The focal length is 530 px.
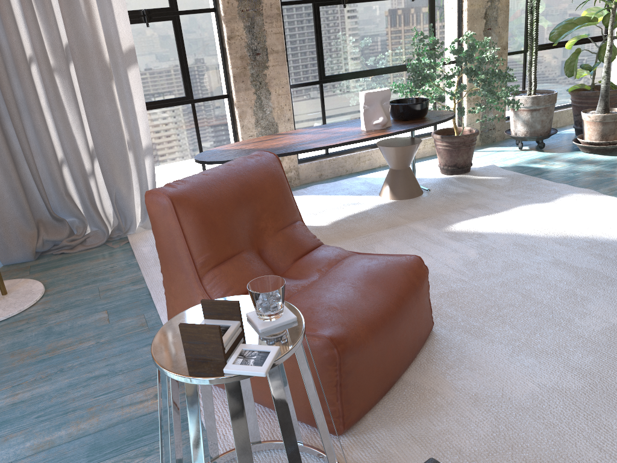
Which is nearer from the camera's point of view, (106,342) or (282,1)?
(106,342)

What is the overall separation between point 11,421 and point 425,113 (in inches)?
124

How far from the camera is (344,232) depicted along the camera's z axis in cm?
340

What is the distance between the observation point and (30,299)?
115 inches

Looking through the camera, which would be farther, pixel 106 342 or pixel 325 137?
pixel 325 137

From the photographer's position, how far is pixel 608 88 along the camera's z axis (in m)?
4.42

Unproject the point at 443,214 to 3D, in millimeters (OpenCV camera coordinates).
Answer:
(888, -113, 3509)

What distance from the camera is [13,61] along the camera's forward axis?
3294 mm

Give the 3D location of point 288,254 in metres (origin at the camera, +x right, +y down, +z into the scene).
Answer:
(-0.08, 0.10, 2.20)

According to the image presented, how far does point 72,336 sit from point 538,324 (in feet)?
6.91

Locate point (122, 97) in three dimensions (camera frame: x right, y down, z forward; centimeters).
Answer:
(-126, -90, 362)

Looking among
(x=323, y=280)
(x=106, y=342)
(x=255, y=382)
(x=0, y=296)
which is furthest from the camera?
(x=0, y=296)

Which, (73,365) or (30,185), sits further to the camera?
(30,185)

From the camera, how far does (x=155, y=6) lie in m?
3.78

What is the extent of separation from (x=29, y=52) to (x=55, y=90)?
28 cm

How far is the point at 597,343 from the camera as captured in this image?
2.05 metres

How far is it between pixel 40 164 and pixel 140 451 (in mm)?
2439

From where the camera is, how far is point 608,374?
73.9 inches

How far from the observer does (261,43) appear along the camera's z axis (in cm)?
407

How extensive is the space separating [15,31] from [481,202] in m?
3.15

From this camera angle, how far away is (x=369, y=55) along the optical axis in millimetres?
4575

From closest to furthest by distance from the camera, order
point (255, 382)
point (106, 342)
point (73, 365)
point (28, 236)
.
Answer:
point (255, 382) < point (73, 365) < point (106, 342) < point (28, 236)

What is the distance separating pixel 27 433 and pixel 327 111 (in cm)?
338
